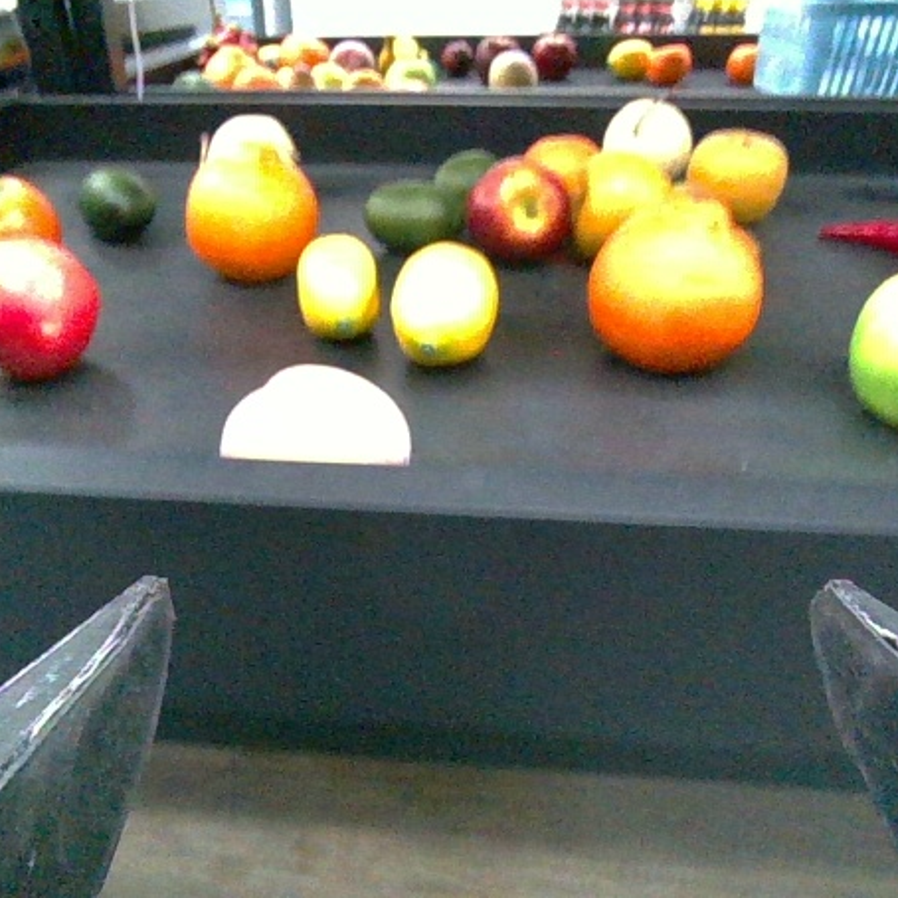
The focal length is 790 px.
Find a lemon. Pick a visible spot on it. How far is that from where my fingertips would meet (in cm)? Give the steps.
Where the fingertips would meet: pixel (483, 609), depth ≈ 10.0 cm
Lemon: pixel (446, 299), depth ≈ 46.0 cm
Ahead = object depth - fingertip depth = 46.0 - 10.0 = 36.0 cm
Right of the fingertips ≈ 0.6 cm
Down from the fingertips ≈ -10.0 cm
Distance = √(ahead² + right² + down²) = √(36.0² + 0.6² + (-10.0)²) = 37.4 cm
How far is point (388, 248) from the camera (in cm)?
65.3
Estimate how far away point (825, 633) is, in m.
0.098
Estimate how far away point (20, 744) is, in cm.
6.9
